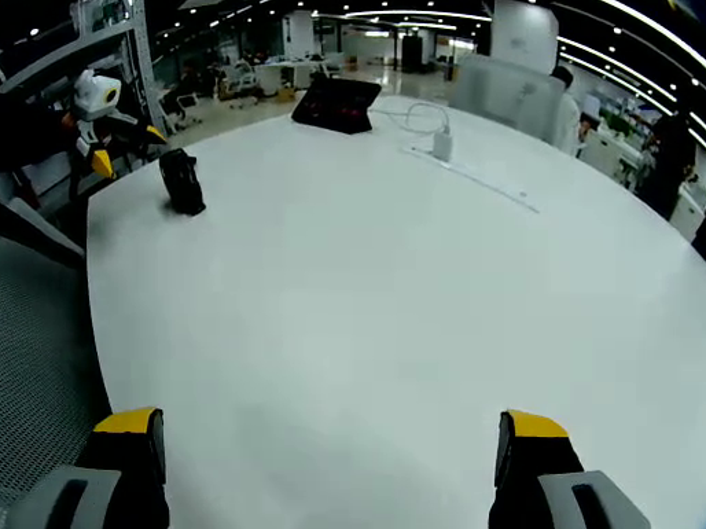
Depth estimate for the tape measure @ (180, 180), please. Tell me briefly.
The depth at the tape measure @ (180, 180) is 35.2 cm.

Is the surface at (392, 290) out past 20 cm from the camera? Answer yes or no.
Yes

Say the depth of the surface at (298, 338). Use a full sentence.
The distance from the camera to the surface at (298, 338) is 22.9 cm.

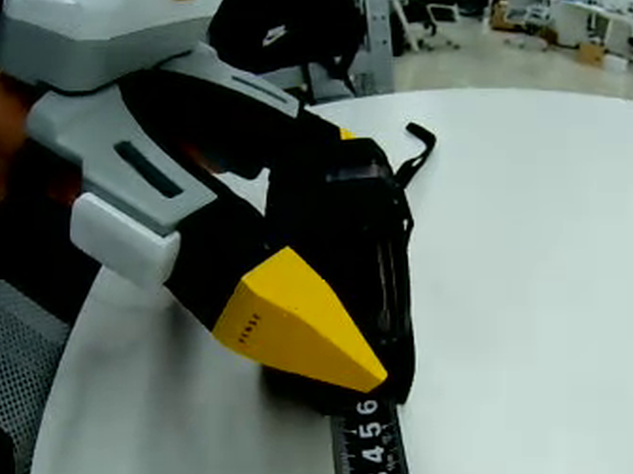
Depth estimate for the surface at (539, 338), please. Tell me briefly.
The depth at the surface at (539, 338) is 15.2 cm.

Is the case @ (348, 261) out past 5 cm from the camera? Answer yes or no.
Yes

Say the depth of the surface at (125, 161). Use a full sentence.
The distance from the camera to the surface at (125, 161) is 11.5 cm.

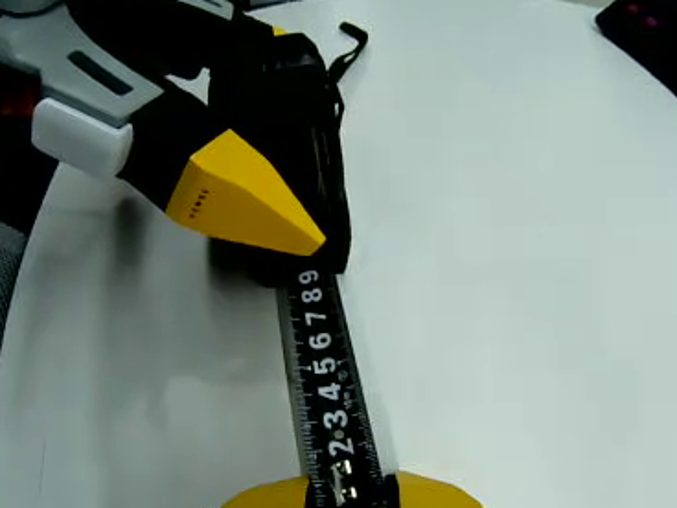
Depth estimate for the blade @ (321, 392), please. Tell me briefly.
The depth at the blade @ (321, 392) is 12.7 cm.

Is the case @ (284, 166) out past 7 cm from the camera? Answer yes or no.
Yes

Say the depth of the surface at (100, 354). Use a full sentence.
The distance from the camera to the surface at (100, 354) is 15.9 cm.

